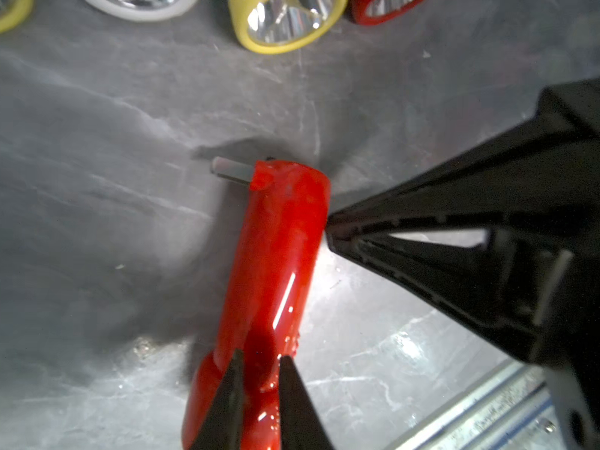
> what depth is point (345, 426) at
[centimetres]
around 16.7cm
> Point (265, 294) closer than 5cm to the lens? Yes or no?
no
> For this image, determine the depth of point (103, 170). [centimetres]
around 9.6cm
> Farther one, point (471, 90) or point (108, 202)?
point (471, 90)
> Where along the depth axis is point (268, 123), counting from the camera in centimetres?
around 12.6cm
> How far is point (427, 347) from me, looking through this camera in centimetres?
around 19.1cm
